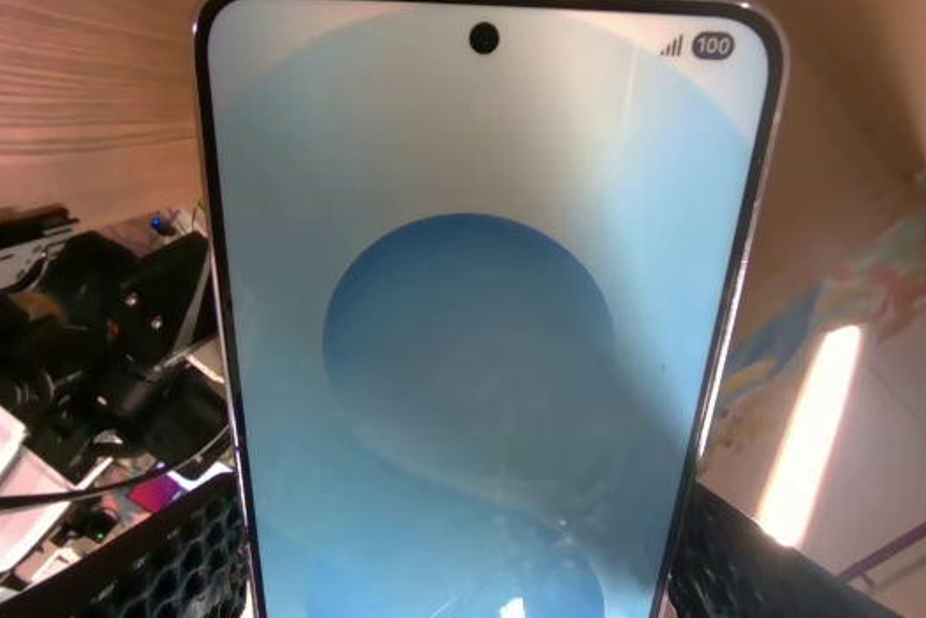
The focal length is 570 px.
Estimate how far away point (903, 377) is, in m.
1.62
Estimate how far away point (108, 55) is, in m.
0.44
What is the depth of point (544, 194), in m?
0.07
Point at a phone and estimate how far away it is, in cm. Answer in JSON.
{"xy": [488, 148], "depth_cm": 6.9}
